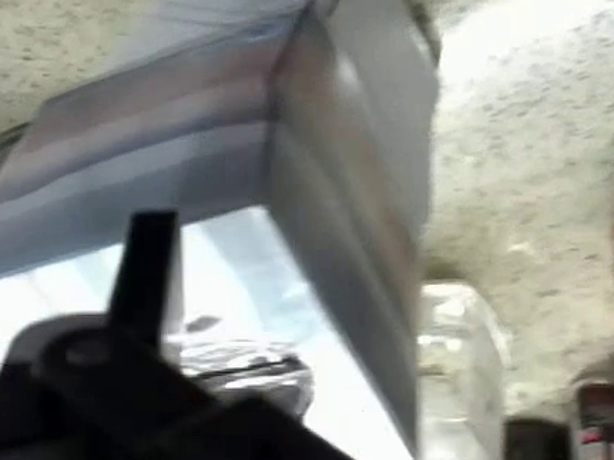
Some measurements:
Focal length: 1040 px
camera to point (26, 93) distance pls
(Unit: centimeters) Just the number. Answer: 58.2
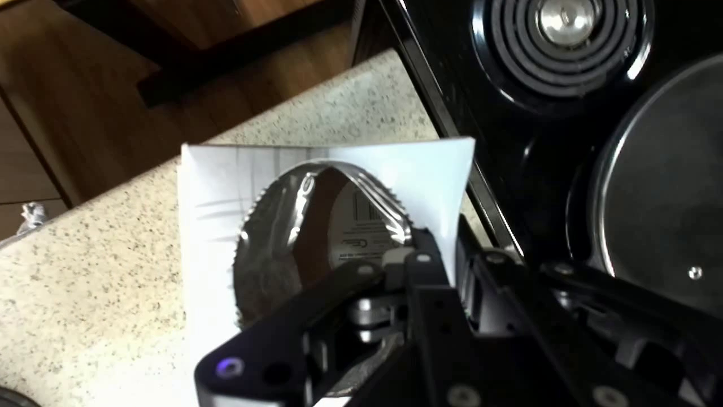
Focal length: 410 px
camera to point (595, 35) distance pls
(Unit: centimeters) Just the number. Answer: 39.8
